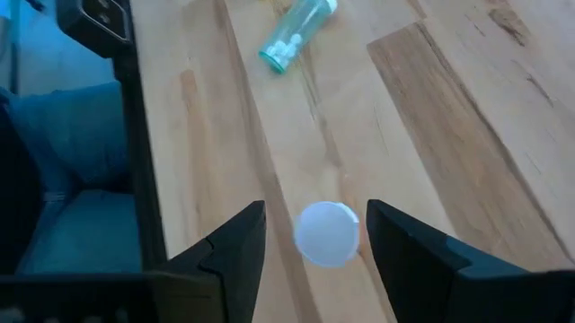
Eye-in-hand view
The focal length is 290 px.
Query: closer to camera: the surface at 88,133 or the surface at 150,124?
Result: The surface at 150,124.
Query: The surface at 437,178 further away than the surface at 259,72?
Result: No.
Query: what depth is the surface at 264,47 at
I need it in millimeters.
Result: 207 millimetres.
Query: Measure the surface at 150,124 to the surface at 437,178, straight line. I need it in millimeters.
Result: 217 millimetres.
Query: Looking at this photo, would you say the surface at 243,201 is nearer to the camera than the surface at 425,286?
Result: No.
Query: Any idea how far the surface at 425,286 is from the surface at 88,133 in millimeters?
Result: 625 millimetres.
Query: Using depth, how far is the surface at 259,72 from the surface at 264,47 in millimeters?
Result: 19 millimetres.
